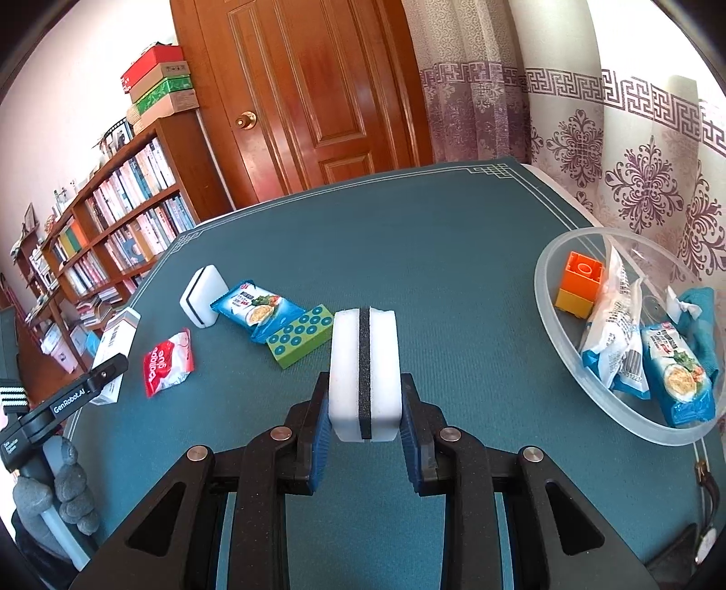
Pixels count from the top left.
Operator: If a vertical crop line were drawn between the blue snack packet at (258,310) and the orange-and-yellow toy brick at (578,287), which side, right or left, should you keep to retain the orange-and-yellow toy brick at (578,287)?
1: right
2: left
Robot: 1
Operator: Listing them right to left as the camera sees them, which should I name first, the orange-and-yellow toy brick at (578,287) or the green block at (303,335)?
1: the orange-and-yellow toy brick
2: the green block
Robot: 1
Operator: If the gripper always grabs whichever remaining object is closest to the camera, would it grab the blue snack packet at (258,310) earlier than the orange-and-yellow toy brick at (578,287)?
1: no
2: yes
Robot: 1
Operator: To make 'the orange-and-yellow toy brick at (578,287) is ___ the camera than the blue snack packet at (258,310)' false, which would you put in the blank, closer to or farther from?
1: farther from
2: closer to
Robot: 1
